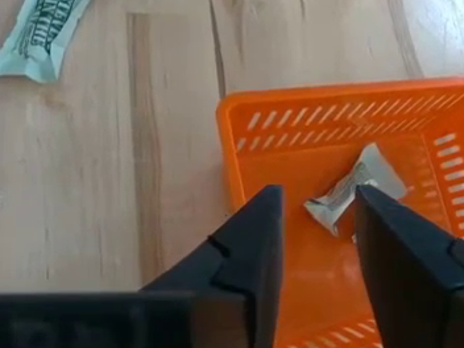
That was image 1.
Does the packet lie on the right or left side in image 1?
Left.
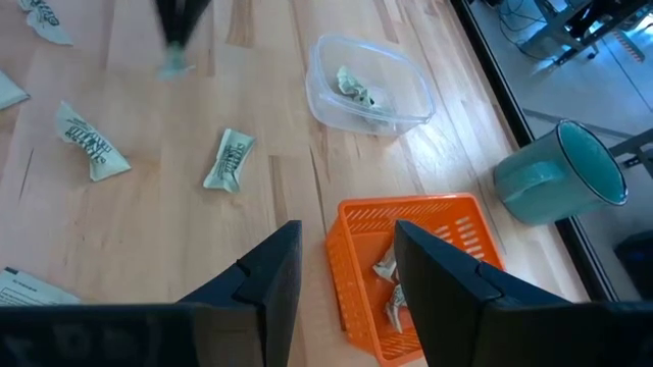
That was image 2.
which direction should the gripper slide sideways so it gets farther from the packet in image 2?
Right.
